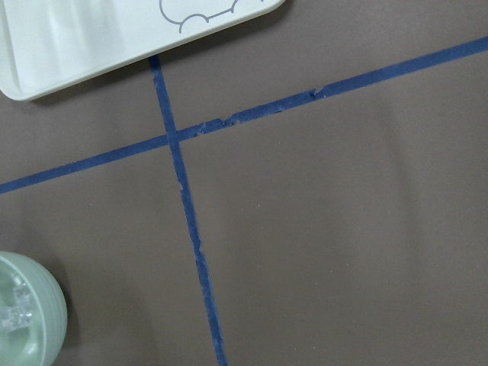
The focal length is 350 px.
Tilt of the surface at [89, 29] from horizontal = 2°
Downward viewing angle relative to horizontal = 76°
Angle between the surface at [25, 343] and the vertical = 85°
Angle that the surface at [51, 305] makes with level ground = 78°
